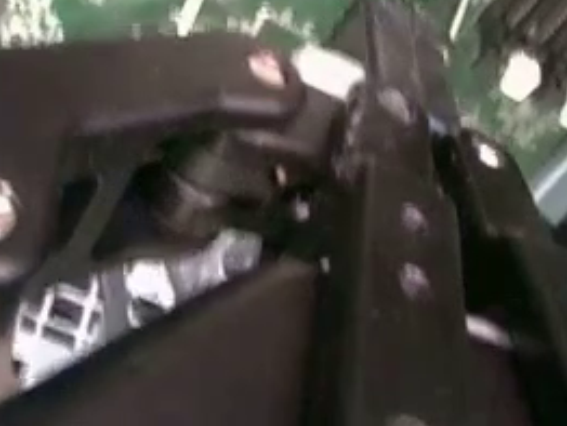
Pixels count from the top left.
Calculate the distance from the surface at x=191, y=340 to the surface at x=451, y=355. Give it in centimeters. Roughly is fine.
2 cm

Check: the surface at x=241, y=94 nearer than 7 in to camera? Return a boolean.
true

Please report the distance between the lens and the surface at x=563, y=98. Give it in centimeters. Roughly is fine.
22 cm

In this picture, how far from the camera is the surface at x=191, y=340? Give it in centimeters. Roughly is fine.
7 cm

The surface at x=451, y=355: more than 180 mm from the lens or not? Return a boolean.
false

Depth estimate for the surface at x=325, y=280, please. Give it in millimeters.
84 mm

